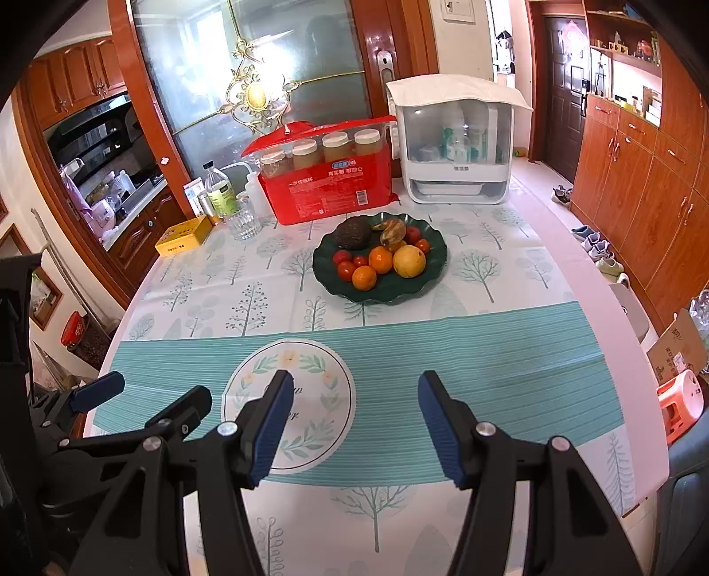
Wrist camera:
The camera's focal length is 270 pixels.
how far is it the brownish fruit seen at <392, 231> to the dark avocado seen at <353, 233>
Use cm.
Approximately 9.4 centimeters.

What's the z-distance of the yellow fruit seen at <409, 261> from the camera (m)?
Approximately 0.421 meters.

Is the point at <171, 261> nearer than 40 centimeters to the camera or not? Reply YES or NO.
NO.

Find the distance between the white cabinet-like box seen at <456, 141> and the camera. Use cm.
Approximately 47.5 centimeters.

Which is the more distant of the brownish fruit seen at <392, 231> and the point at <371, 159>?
The point at <371, 159>.

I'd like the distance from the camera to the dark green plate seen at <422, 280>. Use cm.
Approximately 42.5 centimeters.

